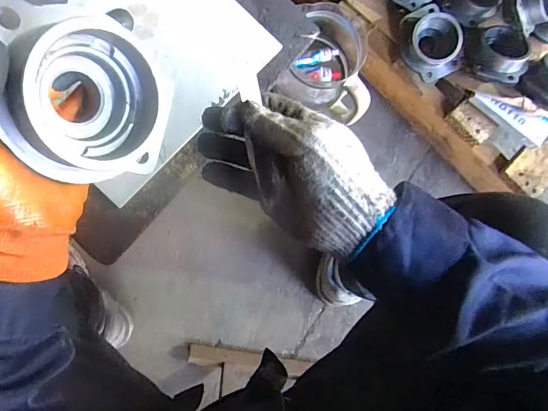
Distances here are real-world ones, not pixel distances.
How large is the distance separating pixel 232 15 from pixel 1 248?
43.4 centimetres

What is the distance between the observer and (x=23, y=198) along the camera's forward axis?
0.207 meters

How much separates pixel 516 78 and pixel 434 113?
5.73 inches

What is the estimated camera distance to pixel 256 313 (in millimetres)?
798

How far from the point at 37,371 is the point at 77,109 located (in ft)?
0.580

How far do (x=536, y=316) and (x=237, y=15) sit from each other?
1.558 ft

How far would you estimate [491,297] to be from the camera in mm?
257

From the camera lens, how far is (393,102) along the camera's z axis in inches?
34.11

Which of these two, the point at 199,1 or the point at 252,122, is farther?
the point at 199,1

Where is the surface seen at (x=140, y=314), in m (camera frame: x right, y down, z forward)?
(-0.265, 0.216, 0.769)

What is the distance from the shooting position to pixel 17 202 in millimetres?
205

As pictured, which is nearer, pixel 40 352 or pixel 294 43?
pixel 40 352

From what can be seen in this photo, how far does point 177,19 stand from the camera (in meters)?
0.511

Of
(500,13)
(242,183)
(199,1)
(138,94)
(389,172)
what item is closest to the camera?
(138,94)

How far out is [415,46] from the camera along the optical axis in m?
0.709

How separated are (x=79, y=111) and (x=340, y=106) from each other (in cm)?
61.9

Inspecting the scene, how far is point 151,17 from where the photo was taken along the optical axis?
504mm

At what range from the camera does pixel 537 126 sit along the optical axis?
2.524 ft

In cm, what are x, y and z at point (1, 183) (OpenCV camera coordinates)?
(-14.4, -1.2, 19.7)

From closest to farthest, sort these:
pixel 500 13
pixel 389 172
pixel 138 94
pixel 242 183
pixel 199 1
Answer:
pixel 138 94 < pixel 242 183 < pixel 199 1 < pixel 500 13 < pixel 389 172

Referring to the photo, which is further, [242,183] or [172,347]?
[172,347]

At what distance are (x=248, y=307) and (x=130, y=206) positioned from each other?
386 millimetres

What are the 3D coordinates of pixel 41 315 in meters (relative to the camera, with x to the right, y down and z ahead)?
(-0.151, 0.071, 0.247)
